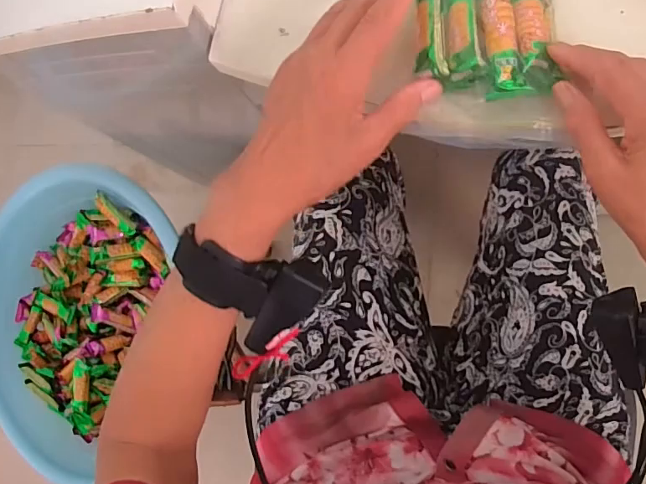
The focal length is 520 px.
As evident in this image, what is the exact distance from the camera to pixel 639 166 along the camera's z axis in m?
0.25

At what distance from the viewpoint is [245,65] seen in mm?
386

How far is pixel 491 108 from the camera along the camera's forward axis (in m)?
0.31

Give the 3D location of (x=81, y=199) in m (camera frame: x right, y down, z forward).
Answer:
(-0.354, -0.053, 0.686)

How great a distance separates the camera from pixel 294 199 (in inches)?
12.01

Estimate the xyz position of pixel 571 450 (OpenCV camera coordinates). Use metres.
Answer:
(0.218, 0.199, 0.410)

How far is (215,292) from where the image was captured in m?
0.32

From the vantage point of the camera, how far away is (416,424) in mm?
445

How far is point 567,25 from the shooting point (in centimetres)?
33.5

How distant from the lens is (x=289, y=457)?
1.528ft

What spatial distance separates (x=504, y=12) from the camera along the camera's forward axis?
30.0 centimetres

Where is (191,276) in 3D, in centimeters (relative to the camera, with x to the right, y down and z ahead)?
(-8.3, 2.1, 31.4)
